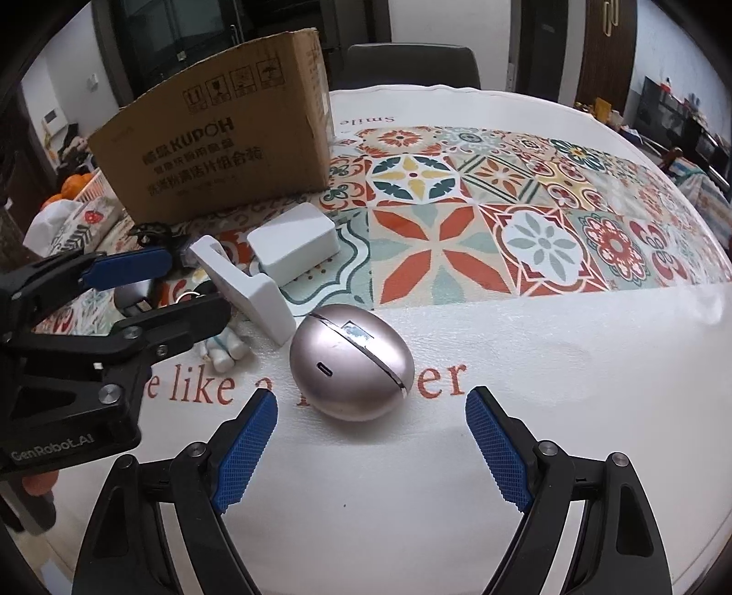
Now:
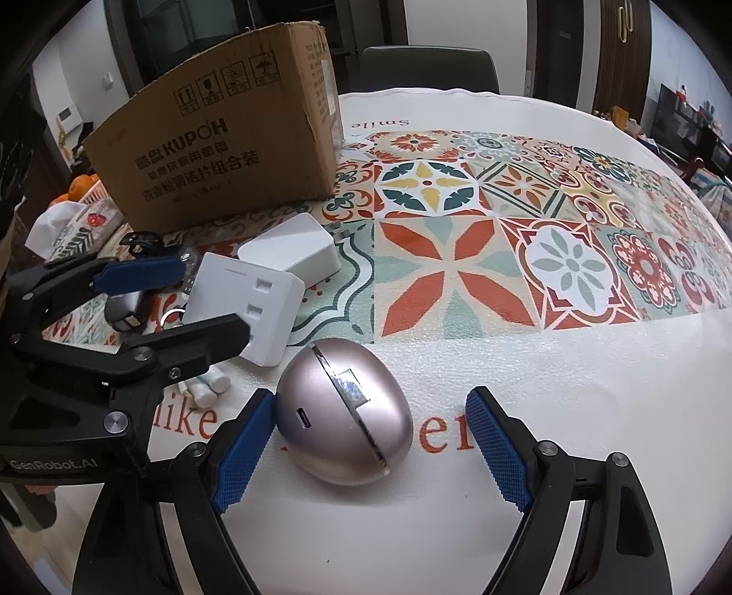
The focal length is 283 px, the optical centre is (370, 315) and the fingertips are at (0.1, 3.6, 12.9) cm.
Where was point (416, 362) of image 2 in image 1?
[410, 324]
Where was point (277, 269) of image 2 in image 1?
[285, 251]
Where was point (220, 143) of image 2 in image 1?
[226, 140]
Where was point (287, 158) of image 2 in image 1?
[288, 153]
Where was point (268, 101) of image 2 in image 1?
[273, 102]
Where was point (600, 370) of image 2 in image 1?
[572, 331]
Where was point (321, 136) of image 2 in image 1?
[319, 134]
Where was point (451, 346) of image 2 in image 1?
[439, 310]
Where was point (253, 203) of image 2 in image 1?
[254, 195]
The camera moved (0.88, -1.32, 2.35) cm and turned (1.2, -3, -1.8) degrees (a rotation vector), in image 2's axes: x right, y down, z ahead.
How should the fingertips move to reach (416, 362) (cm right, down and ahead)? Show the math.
Match in image 1: (410, 324)
Lens distortion: small
Corrected for the turn = (410, 324) rotated by (-1.2, 3, 1.8) degrees = (425, 332)
Disparity in y = 332 − 362 = -30 px
Pixels from centre = 332 − 315 = 17 px
Depth = (focal length × move down − pixels from centre × move ahead) / disparity = (283 × (-1.32) − 17 × 2.35) / (-30) = (-373.56 − 39.95) / (-30) = -413.51 / (-30) = 13.8 cm
Right of the camera = (x − centre x) × depth / focal length = (416 − 370) × 13.8 / 283 = 2.2 cm
Down from the camera = (y − centre y) × depth / focal length = (362 − 315) × 13.8 / 283 = 2.3 cm
From the fingertips = (right, down, depth) − fingertips = (2.2, 2.3, 13.8) − (0.1, 3.6, 12.9) = (2.1, -1.3, 0.9) cm
Is that point where the fingertips would close? maybe
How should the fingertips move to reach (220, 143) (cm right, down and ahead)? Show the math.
Match in image 1: (226, 140)
Lens distortion: too large to triangulate
Depth ≈ 15.7 cm
Right of the camera ≈ -11.0 cm
Down from the camera ≈ -12.6 cm
From the fingertips = (right, down, depth) − fingertips = (-11.0, -12.6, 15.7) − (0.1, 3.6, 12.9) = (-11.1, -16.2, 2.8) cm
Is that point where the fingertips would close? no
